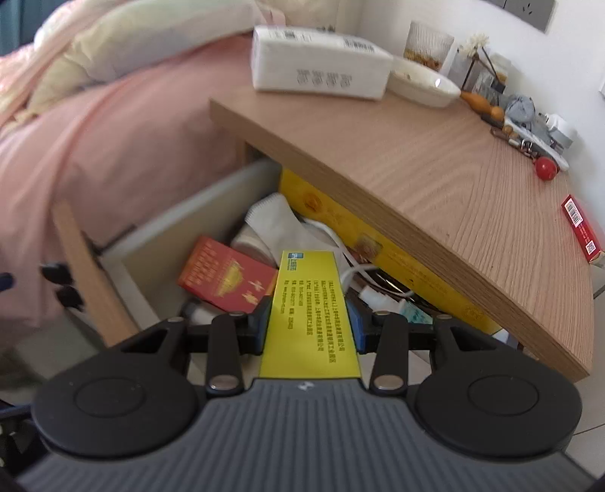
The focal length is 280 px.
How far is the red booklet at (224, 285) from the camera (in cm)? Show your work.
Actual size ≈ 5.6 cm
Edges: (214, 307), (240, 252)
Apparent size = √((240 − 214)² + (307 − 252)²) = 61 px
Distance = focal length × actual size ÷ apparent size = 280 × 5.6 ÷ 61 = 25.7 cm
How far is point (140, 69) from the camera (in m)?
0.296
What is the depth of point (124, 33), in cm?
24.9
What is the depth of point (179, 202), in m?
0.353
